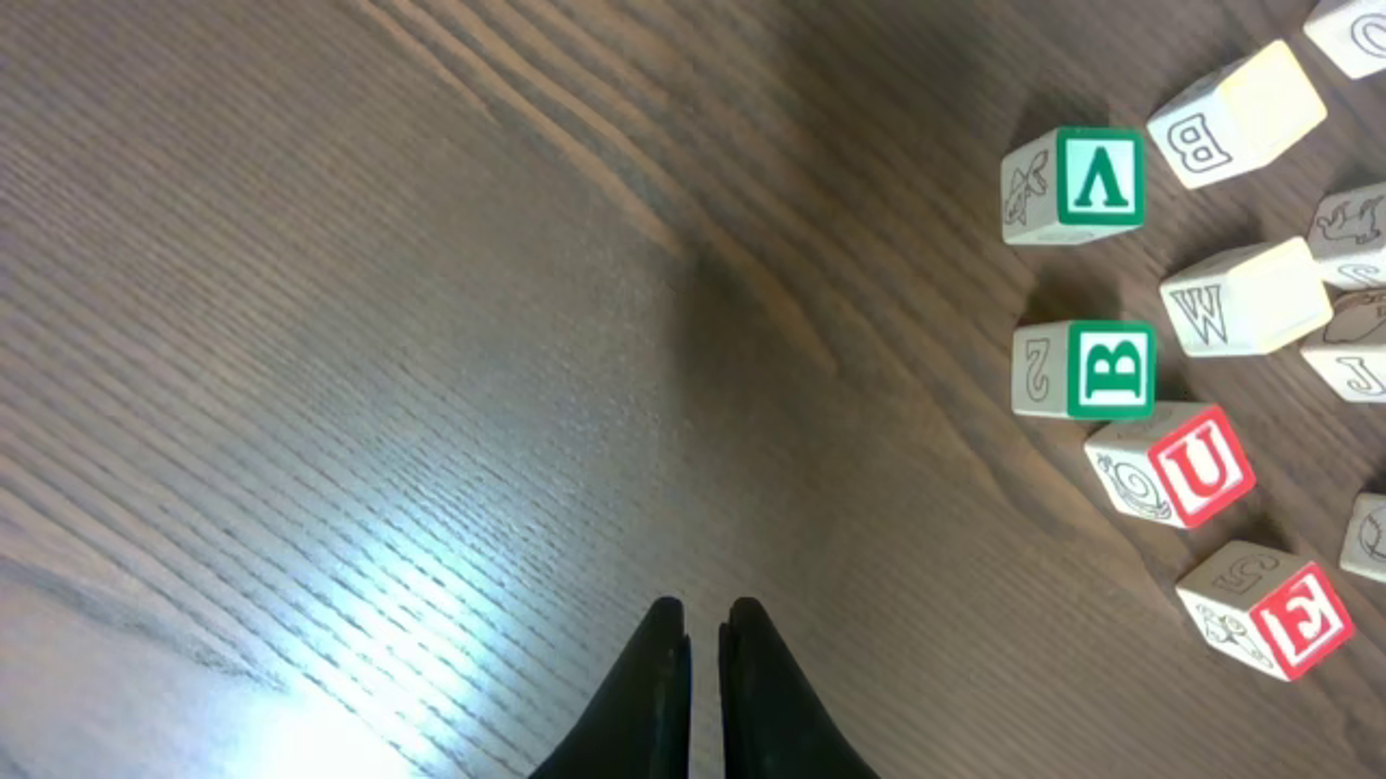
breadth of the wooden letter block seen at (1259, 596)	1.7 in
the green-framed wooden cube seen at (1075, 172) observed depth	8.4 in
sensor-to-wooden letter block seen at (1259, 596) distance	9.0 in
